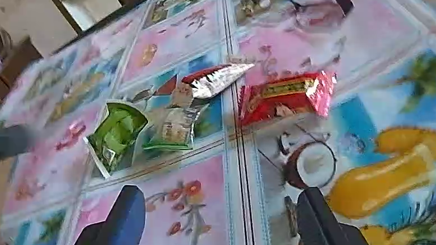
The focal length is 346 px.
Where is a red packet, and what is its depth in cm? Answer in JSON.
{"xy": [286, 94], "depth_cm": 20.8}
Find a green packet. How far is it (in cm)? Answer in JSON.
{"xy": [118, 131], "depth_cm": 27.4}
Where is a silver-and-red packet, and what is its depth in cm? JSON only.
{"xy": [218, 78], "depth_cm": 26.6}
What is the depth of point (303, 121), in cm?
20.9
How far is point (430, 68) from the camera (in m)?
0.17
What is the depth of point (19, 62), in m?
1.55
